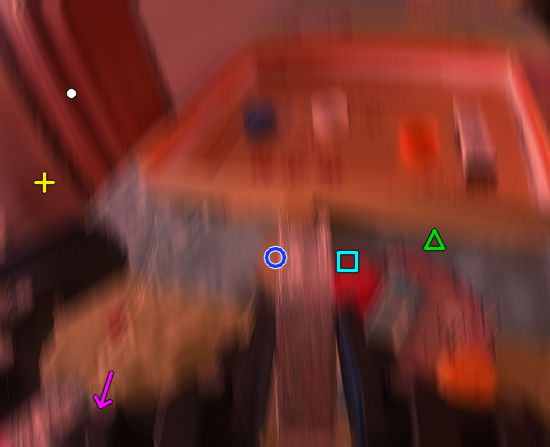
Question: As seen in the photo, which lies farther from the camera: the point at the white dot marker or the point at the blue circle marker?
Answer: the point at the white dot marker

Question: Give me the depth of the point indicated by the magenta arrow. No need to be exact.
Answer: 68 mm

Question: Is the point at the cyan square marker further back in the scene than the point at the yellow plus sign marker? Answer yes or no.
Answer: no

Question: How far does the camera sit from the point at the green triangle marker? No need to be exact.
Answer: 199 mm

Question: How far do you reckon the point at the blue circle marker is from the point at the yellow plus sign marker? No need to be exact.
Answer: 568 mm

